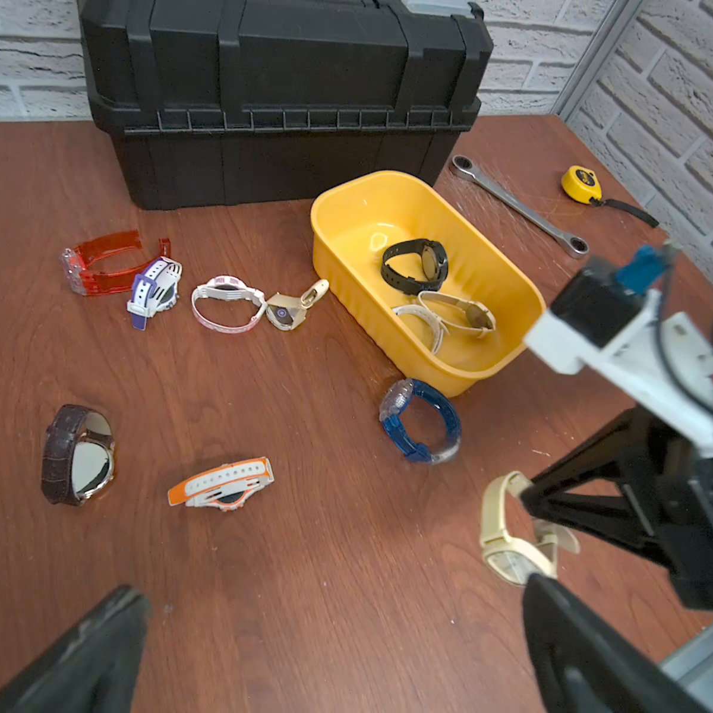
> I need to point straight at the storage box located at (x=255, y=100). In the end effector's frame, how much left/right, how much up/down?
It's 8.3 cm left and 12.6 cm up in the gripper's frame.
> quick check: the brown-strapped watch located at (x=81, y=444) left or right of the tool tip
For the brown-strapped watch located at (x=81, y=444), it's left.
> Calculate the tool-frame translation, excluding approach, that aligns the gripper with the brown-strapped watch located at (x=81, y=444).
It's 18.4 cm left and 8.7 cm down.
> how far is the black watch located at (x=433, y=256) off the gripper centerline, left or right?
My estimate is 10.4 cm right.
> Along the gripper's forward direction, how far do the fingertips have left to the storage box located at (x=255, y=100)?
38.6 cm in the pointing direction.
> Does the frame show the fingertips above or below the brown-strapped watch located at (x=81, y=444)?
In the frame, the fingertips are below the brown-strapped watch located at (x=81, y=444).
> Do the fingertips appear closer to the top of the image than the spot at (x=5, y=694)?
Yes.
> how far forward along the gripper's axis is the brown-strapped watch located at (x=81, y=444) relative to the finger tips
I'd say 16.5 cm.
